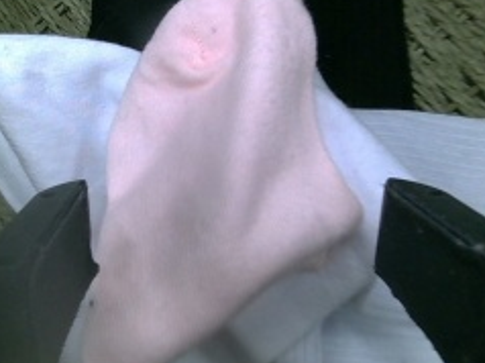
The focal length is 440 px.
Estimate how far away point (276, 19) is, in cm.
11.8
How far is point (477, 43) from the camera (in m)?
0.16
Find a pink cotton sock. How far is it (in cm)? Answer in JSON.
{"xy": [233, 211], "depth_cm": 10.4}
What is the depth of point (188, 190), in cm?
11.3
